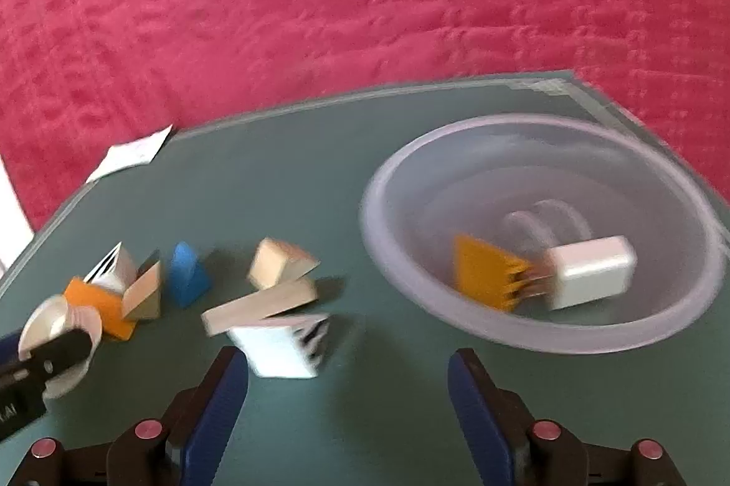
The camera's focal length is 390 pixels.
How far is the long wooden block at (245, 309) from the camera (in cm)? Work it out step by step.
True size: about 6.3 cm
Edges: (203, 324), (315, 286)
Size in the image = sqrt((315 - 203)^2 + (324 - 286)^2) = 118 px
Distance from the camera = focal length * true size / size in the image = 390 * 6.3 / 118 = 20.8 cm
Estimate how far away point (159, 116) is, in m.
0.567
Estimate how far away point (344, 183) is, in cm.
32.0
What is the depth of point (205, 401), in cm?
8.3
